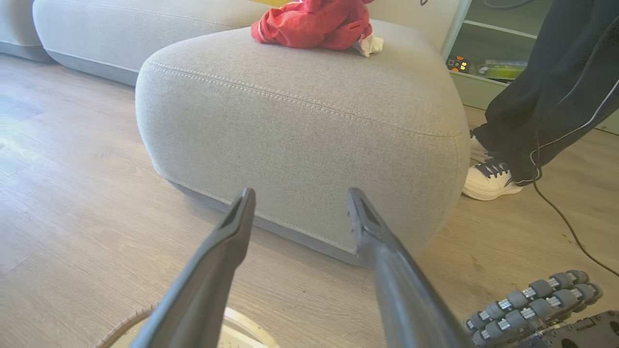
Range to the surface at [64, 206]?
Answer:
Close to 53.1 centimetres.
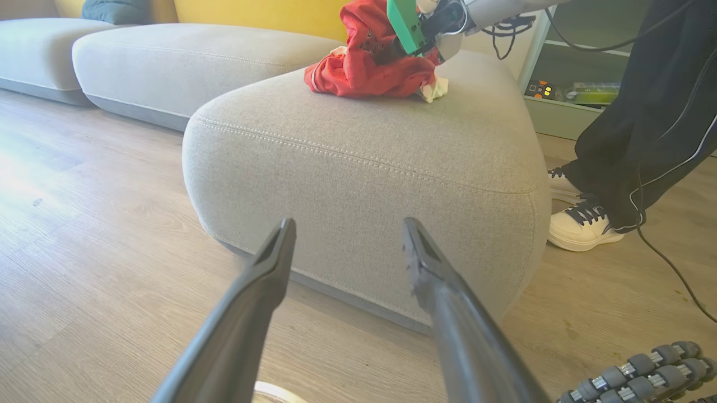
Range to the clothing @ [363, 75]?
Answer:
Close to 37.8 centimetres.
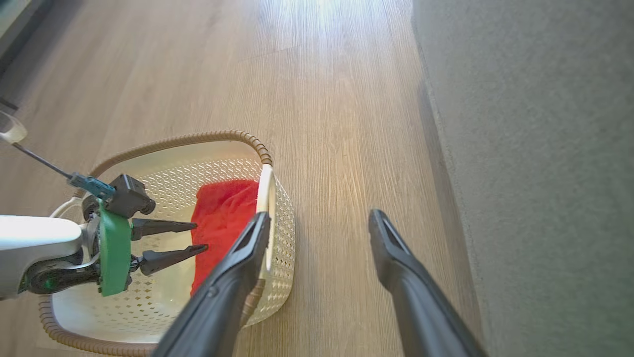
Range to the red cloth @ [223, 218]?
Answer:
Close to 36.2 centimetres.
